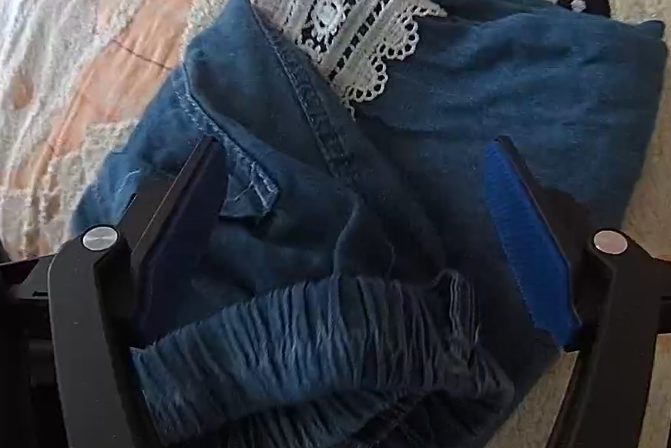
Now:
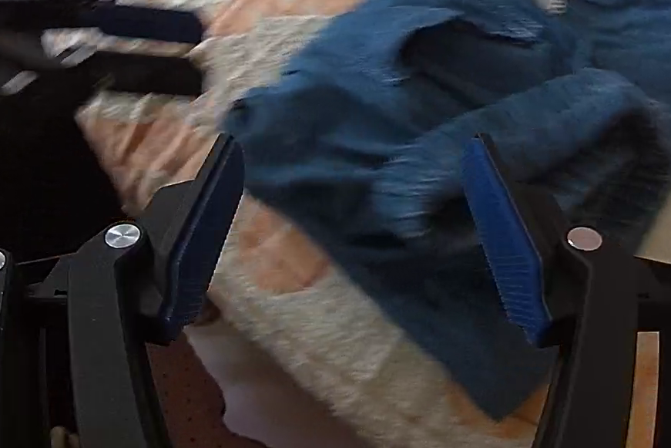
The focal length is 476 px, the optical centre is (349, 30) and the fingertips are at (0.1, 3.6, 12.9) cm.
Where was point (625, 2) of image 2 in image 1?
[488, 58]
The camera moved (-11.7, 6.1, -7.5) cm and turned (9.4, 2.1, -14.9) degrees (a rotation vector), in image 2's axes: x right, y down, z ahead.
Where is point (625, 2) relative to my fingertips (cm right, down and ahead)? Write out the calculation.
In image 1: (488, 58)
Lens distortion: too large to triangulate
Depth ≈ 22.9 cm
Right of the camera ≈ 15.1 cm
Down from the camera ≈ -1.5 cm
From the fingertips = (right, down, depth) - fingertips = (15.1, -1.5, 22.9) - (0.1, 3.6, 12.9) = (15.0, -5.1, 10.0) cm
Between the fingers? no
